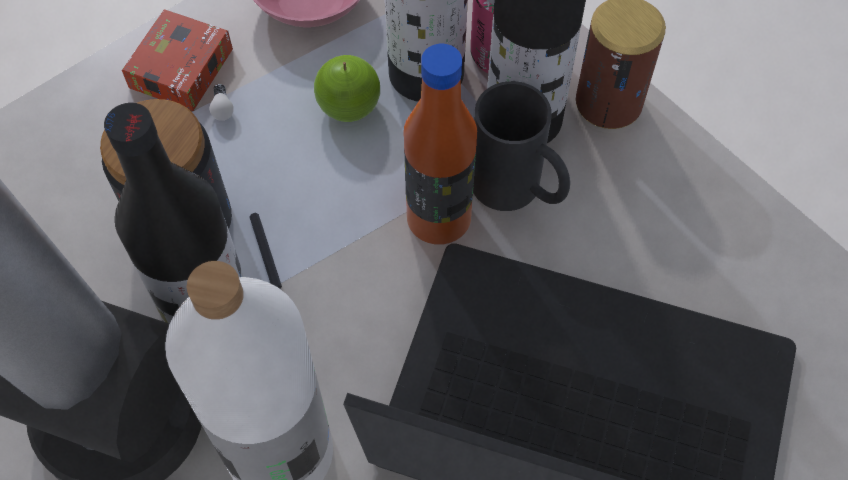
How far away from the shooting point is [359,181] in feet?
3.289

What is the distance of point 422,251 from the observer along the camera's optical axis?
967mm

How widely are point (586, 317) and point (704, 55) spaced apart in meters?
1.249

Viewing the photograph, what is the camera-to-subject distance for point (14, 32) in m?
2.062

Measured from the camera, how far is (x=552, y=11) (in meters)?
0.851

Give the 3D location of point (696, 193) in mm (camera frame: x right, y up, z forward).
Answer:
(256, 44, 995)

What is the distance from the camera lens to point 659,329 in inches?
36.04

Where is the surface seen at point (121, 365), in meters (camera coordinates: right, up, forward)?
(-0.212, -0.088, 0.744)

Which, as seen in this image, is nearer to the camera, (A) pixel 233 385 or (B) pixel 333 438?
(A) pixel 233 385

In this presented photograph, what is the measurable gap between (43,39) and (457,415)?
1501mm

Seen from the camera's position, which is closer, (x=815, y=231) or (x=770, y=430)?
(x=770, y=430)

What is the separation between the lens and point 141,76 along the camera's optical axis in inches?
40.37

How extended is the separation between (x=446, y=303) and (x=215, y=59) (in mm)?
347

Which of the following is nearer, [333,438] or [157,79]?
[333,438]

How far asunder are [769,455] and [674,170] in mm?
285

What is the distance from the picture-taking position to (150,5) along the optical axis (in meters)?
2.094

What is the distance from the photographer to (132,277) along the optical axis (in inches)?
37.59
